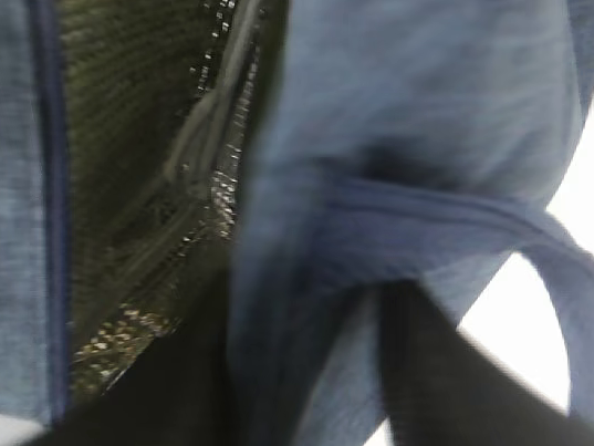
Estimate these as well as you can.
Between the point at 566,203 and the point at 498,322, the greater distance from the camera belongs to the point at 498,322.
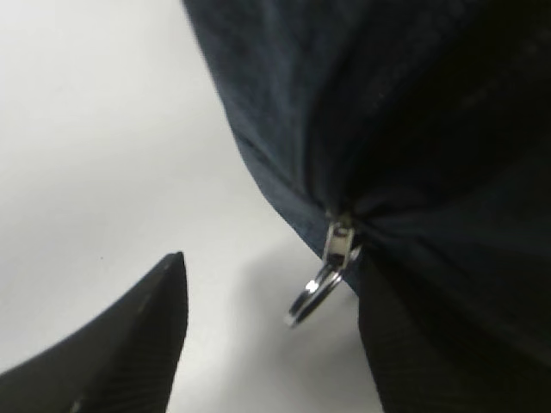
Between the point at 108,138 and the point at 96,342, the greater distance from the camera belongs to the point at 108,138.
